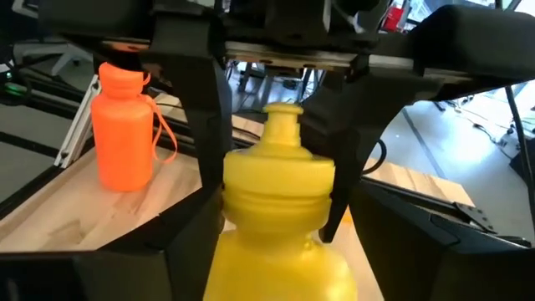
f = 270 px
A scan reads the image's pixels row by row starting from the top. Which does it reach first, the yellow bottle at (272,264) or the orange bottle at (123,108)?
the orange bottle
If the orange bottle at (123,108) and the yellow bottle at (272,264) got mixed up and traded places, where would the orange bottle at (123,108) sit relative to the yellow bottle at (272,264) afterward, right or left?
right
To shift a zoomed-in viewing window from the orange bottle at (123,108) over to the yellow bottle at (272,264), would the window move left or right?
right
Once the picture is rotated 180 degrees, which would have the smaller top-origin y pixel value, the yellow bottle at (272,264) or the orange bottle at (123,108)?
the yellow bottle
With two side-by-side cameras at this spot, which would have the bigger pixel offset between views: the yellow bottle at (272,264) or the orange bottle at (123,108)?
the yellow bottle
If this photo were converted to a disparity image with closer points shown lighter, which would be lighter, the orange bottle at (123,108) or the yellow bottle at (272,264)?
the yellow bottle
